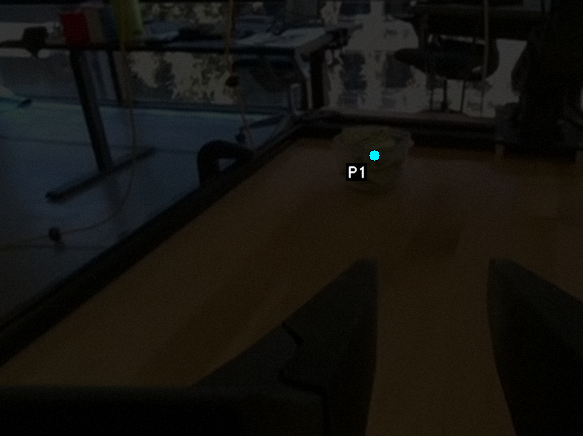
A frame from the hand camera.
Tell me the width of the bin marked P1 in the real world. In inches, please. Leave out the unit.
3.2
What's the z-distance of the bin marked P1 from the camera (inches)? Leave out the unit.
25.0
